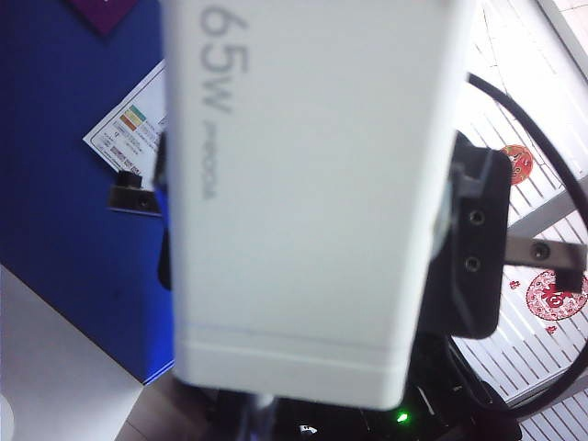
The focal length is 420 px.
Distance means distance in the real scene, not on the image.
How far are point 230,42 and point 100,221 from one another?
1.919ft

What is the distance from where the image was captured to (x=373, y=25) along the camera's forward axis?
0.194 ft

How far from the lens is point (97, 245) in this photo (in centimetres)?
59.3

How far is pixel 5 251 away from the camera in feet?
1.980

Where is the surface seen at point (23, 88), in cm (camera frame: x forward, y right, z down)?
(52.1, -34.7, -16.6)

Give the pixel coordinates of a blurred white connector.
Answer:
[265,401]

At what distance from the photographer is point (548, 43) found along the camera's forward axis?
1653mm

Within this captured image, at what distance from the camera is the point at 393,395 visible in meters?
0.077

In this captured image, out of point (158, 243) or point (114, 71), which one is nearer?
point (114, 71)

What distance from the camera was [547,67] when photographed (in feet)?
5.519

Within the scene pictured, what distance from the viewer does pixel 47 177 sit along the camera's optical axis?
1.842 feet

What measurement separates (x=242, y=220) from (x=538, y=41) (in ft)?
6.487

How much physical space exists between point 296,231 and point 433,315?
10.8 cm

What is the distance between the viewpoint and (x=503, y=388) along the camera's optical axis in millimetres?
2094

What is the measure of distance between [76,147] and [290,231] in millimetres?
563

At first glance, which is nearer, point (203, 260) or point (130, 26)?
point (203, 260)

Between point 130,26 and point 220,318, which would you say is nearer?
point 220,318

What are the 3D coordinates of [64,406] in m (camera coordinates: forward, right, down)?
(0.551, -0.312, 0.244)
